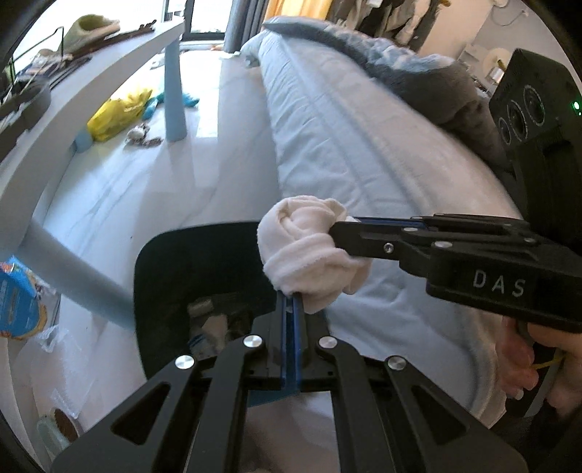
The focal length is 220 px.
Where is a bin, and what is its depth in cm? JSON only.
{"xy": [215, 320], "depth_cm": 45.4}
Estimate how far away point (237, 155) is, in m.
0.729
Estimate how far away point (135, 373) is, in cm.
35.6
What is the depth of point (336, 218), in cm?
12.4
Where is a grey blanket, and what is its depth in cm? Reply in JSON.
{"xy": [418, 80], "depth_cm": 23.1}
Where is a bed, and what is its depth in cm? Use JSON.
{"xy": [364, 146], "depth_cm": 22.6}
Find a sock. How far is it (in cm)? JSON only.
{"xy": [309, 247], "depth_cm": 10.6}
